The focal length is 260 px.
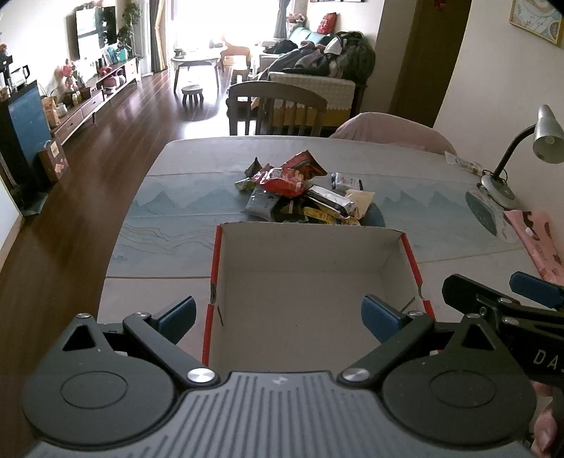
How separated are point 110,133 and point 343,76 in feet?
7.51

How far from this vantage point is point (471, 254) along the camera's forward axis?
0.49 meters

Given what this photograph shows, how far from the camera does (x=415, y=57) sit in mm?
1708

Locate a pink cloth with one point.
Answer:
[539, 240]

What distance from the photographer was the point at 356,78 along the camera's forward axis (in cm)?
186.5

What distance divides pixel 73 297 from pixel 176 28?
4448 mm

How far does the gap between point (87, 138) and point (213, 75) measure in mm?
1885

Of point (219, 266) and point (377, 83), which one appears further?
point (377, 83)

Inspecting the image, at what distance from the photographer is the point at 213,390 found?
0.05m

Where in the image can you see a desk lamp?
(546, 128)

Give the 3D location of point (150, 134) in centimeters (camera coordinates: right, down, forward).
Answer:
(-120.4, -97.1, 214.0)

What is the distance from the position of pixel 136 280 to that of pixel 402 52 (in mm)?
2503

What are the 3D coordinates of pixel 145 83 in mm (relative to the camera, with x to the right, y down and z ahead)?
(-2110, -2436, 3267)

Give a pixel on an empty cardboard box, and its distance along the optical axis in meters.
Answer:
[310, 288], 0.404 meters

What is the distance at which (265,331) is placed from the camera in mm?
353

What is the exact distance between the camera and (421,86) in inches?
75.86

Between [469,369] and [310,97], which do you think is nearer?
[469,369]

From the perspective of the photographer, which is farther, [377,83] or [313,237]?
[377,83]

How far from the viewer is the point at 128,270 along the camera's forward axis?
0.39 meters

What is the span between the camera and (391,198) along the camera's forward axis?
0.59m
